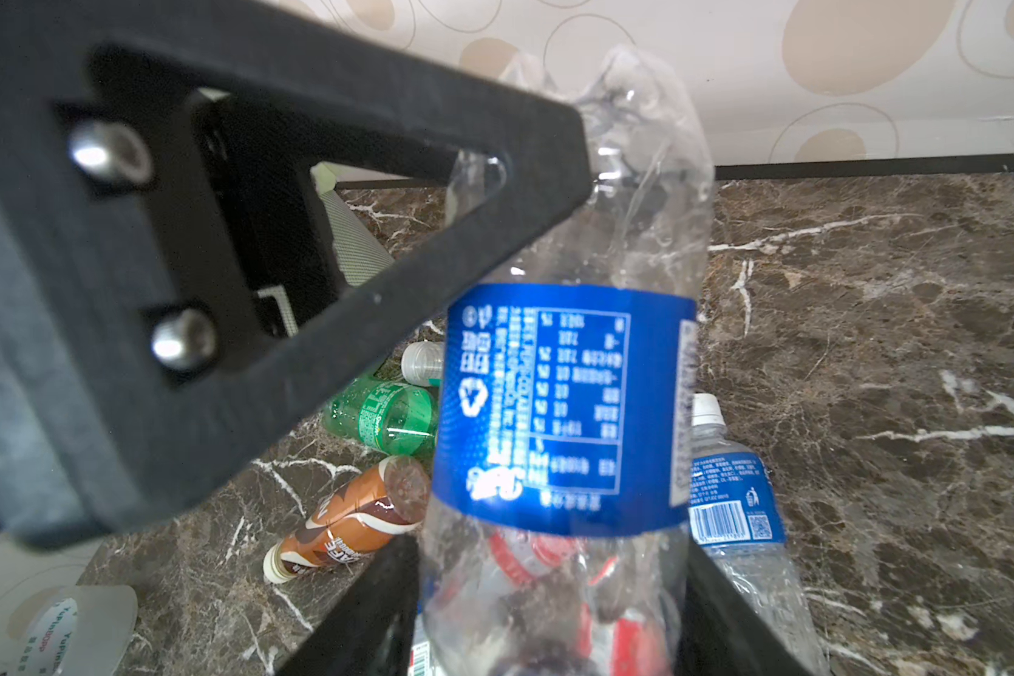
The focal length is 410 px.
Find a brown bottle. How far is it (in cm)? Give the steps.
Position in the image: (376, 509)
Opposite edges: (328, 498), (364, 553)
Apparent size = sqrt((364 - 328)**2 + (553 - 498)**2) = 66 px
Actual size ~ 5.1 cm
Depth = focal length * actual size / apparent size = 410 * 5.1 / 66 = 31.7 cm
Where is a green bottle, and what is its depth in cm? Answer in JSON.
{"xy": [384, 412], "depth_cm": 35.8}
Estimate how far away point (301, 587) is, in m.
0.377
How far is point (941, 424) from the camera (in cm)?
26.4
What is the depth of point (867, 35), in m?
0.320
